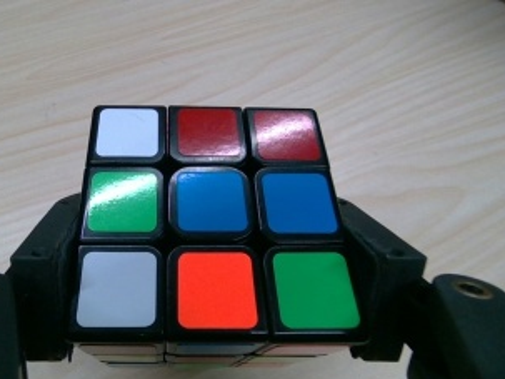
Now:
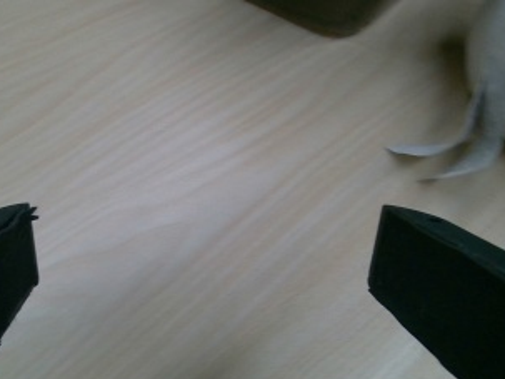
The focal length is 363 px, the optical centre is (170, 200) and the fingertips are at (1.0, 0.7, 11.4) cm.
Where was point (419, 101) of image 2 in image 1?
out of view
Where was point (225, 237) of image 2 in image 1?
[504, 209]
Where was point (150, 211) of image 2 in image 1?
[422, 172]
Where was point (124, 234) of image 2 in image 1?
[399, 186]
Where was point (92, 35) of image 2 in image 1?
[338, 12]
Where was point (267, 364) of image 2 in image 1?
out of view
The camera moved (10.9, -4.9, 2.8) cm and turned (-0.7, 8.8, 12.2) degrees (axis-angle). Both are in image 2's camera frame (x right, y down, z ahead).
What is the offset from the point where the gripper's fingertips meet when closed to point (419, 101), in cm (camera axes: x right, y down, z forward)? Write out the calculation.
Match in image 1: out of view, so can't triangulate
Depth ≈ 22.4 cm
Right of the camera ≈ 15.5 cm
Down from the camera ≈ -6.2 cm
Offset = (right, down, depth) − fingertips = (15.5, -6.2, 22.4) − (1.0, 0.7, 11.4) = (14.5, -6.9, 11.0) cm
If I closed now, would that point be between the fingertips? no
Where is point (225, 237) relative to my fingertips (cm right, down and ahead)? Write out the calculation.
Match in image 1: (504, 209)
Lens distortion: small
With the camera's turn undone = (504, 209) rotated by (0.7, -8.8, -12.2) degrees = (408, 147)
Shift in x = 408 − 225 = 183 px
Pixels from centre = 408 − 170 = 238 px
Depth = (focal length × move right − pixels from centre × move ahead) / shift = (363 × 10.9 − 238 × 2.8) / 183 = (3956.7 − 666.4) / 183 = 3290.3 / 183 = 18.0 cm
Right of the camera = (x − centre x) × depth / focal length = (225 − 170) × 18.0 / 363 = 2.7 cm
Down from the camera = (y − centre y) × depth / focal length = (237 − 200) × 18.0 / 363 = 1.8 cm
Offset = (right, down, depth) − fingertips = (2.7, 1.8, 18.0) − (1.0, 0.7, 11.4) = (1.7, 1.1, 6.6) cm
If I closed now, would that point be between the fingertips? no
